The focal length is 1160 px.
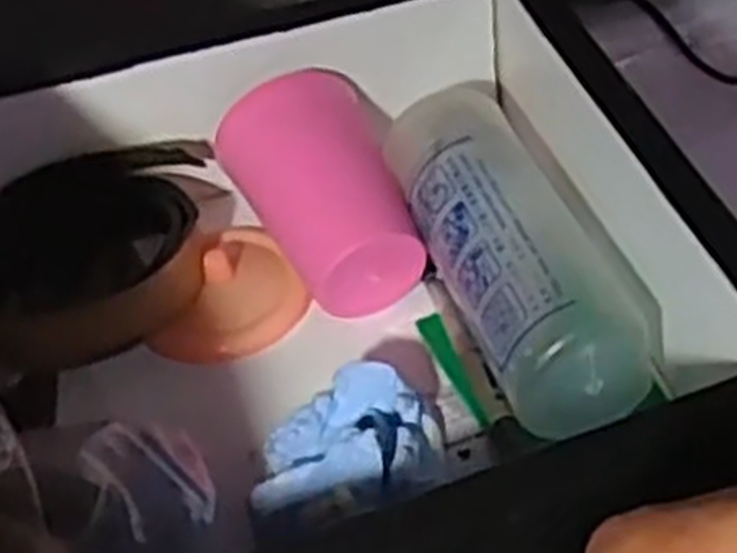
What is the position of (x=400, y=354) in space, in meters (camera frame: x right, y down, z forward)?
(0.015, 0.034, 0.532)

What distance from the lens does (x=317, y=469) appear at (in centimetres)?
45.7

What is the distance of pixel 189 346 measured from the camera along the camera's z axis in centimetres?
54.0

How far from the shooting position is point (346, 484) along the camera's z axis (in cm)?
45.0

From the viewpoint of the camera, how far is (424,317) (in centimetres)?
53.7

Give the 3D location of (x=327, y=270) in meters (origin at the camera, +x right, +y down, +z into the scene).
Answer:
(-0.017, -0.003, 0.522)

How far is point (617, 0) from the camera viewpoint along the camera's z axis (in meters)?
0.904

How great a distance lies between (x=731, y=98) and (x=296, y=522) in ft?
2.109

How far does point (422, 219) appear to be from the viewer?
1.713 ft

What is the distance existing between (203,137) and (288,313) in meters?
0.105

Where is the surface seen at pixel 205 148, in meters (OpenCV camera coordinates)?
(-0.079, -0.064, 0.593)

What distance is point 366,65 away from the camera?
581 mm

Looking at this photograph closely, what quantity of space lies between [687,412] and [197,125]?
298mm

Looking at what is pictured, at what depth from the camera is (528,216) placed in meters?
0.477

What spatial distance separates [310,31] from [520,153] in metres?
0.119

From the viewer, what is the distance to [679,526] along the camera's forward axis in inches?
10.43

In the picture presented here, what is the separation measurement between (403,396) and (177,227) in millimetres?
158
